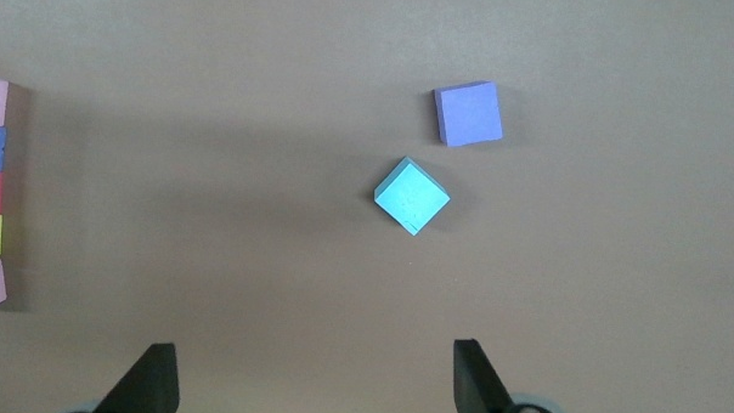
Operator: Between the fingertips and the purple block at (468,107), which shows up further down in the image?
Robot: the fingertips
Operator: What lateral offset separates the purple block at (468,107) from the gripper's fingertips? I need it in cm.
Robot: 14 right
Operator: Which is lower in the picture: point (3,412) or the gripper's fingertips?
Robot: point (3,412)
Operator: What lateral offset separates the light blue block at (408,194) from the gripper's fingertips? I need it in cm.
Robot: 8 right
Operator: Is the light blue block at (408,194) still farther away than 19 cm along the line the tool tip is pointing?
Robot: yes
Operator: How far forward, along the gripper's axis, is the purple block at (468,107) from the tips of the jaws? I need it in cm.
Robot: 35
